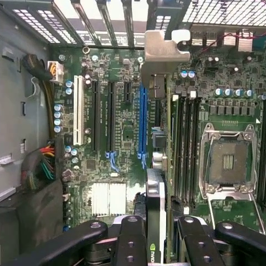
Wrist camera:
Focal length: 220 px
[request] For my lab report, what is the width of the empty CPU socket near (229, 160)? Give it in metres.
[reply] 0.07 m.
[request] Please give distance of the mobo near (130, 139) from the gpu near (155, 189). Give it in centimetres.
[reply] 16 cm.
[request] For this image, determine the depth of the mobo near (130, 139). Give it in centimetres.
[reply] 29 cm.
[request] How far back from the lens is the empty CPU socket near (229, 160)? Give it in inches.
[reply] 11 in.
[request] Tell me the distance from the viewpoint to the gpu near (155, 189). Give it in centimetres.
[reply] 13 cm.
